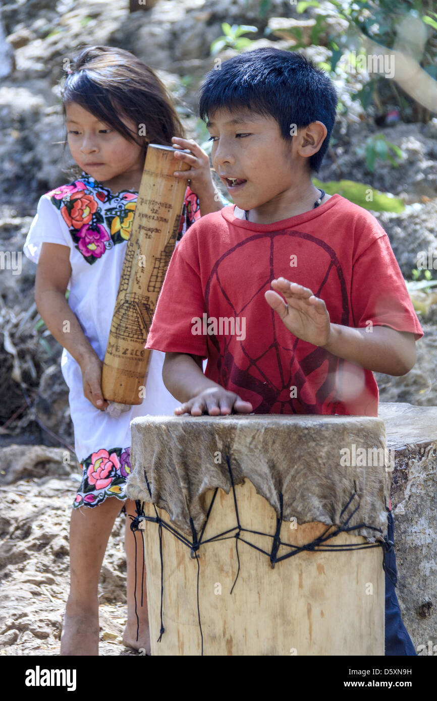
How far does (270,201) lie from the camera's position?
3.65m

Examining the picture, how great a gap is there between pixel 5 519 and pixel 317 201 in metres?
3.53

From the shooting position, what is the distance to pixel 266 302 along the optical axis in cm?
341

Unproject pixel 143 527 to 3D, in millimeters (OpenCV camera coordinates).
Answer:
(-170, 399, 3230)

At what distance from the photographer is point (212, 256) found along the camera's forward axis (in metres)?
3.61

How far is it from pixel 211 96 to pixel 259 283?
467 mm

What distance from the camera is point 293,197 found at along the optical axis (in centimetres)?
363

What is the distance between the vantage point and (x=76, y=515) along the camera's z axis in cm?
452

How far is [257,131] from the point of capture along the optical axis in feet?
11.3

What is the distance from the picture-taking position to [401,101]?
12062 millimetres

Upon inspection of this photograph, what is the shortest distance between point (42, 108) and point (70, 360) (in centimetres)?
906

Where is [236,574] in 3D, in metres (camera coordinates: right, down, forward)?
(0.04, 0.45, 2.91)

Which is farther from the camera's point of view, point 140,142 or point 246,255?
point 140,142

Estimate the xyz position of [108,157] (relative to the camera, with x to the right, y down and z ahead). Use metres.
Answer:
(-0.36, -0.62, 4.65)

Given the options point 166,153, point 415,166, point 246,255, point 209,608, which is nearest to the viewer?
point 209,608

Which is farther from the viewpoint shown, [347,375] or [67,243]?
[67,243]

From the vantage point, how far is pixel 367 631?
2.93 metres

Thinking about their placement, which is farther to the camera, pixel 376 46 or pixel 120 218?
pixel 376 46

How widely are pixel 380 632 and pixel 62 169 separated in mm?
3013

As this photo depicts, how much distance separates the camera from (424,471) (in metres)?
4.68

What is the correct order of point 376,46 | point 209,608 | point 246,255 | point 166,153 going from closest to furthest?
point 209,608 < point 246,255 < point 166,153 < point 376,46

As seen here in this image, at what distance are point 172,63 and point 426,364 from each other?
7200 millimetres

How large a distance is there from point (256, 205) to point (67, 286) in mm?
1546
